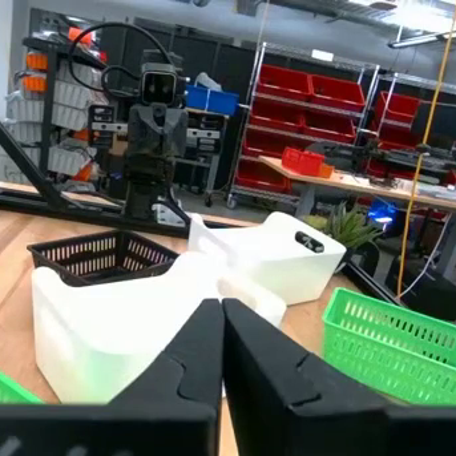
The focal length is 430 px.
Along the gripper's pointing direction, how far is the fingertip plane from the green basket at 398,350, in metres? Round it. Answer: 0.24
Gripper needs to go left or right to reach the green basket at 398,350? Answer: right
